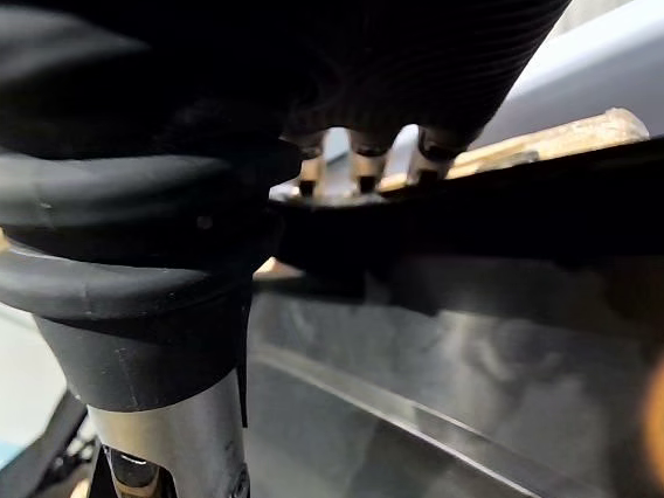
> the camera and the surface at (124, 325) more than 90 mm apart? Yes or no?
No.
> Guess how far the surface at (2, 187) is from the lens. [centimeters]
Approximately 4.7 cm.
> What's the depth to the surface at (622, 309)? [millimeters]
Somewhere near 77 mm.
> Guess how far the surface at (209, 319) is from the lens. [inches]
2.7 in.
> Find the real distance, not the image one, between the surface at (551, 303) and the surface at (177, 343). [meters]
They're about 0.086 m apart.
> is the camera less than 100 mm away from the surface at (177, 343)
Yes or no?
Yes.
